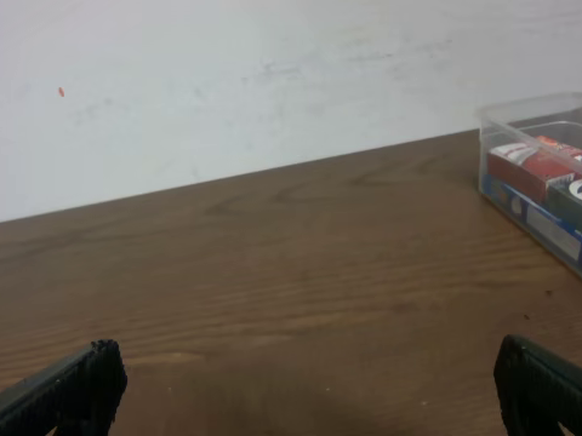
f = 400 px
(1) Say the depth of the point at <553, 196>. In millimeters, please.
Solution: About 352 mm.
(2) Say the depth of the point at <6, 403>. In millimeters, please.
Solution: About 64 mm.
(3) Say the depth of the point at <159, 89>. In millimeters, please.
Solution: About 540 mm.
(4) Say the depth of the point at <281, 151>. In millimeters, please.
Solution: About 611 mm.
